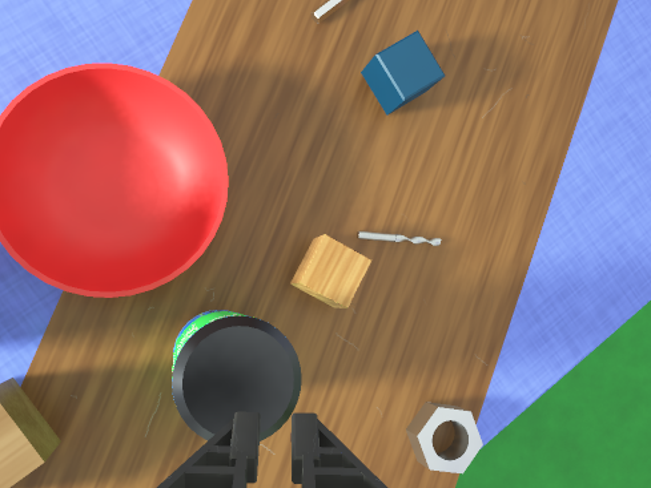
Where along the depth axis is the can near (233, 372), counting from the camera? Answer: 9.8 in
From this vantage point, how far off is the nut near (459, 444)? Answer: 15.7 in
Could you estimate how far the block near (330, 271) is from the camera? Answer: 14.4 in
what depth is the surface at (157, 444) at Answer: 14.4 in
In this picture, how far from the camera is the bowl near (104, 180)? Answer: 14.5 in
